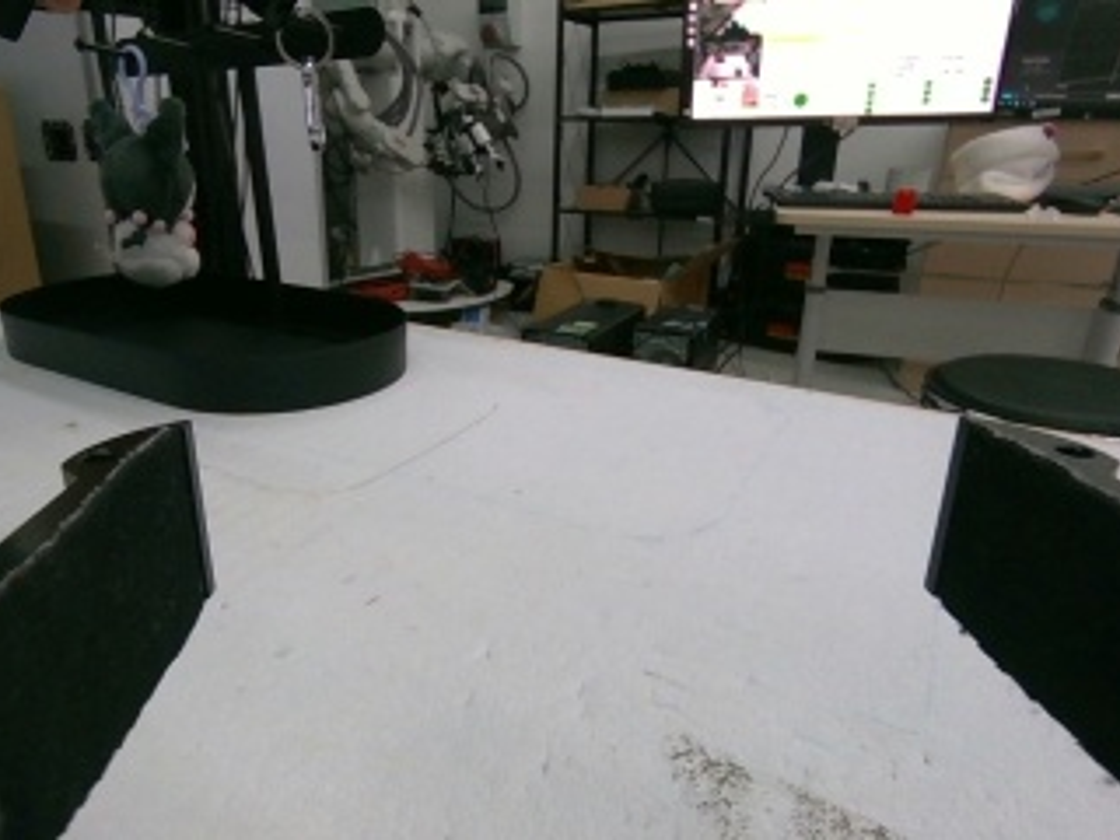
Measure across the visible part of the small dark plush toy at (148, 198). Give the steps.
True span ≈ 10.1 cm
Endpoints: (139, 135), (162, 283)
Span in the image = √((162 - 139)² + (283 - 135)²) = 150 px
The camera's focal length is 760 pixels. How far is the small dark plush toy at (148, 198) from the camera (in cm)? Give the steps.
Distance from the camera = focal length × true span / span in the image = 760 × 10.1 / 150 = 51.2 cm
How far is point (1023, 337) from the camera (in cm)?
163.4
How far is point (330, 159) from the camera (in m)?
3.124
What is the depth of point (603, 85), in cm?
325.3
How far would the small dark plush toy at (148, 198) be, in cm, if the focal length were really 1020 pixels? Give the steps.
Distance from the camera = focal length × true span / span in the image = 1020 × 10.1 / 150 = 68.7 cm
